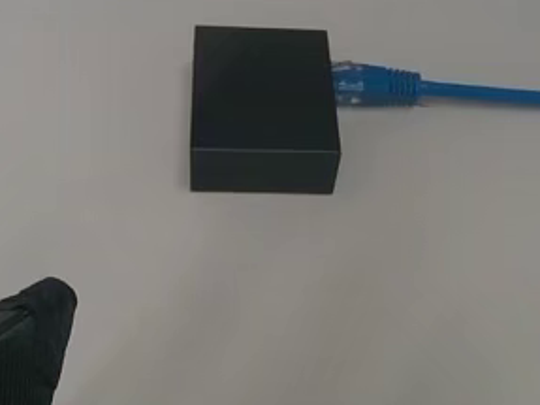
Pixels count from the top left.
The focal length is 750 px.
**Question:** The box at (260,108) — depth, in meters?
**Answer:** 0.221 m

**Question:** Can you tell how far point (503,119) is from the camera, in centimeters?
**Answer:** 25.1 cm

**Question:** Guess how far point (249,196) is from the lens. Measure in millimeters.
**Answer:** 223 mm

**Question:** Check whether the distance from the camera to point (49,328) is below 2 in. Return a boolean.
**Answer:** false

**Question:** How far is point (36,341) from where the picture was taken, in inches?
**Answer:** 3.4 in

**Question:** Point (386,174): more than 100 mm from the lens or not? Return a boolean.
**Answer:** true

